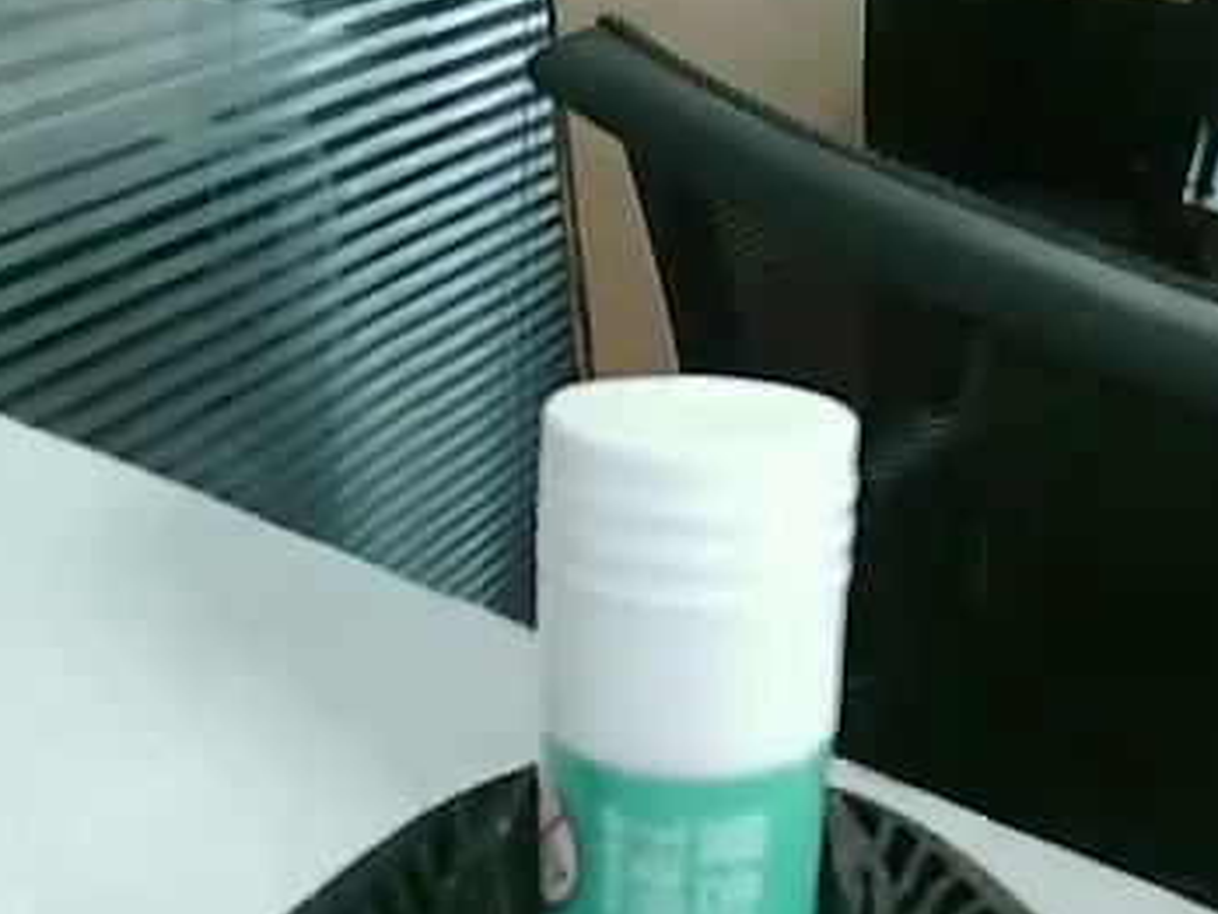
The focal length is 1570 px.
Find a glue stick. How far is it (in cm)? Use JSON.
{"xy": [694, 537], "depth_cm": 10.7}
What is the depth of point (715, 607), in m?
0.109
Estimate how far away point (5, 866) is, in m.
0.427
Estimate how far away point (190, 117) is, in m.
0.873
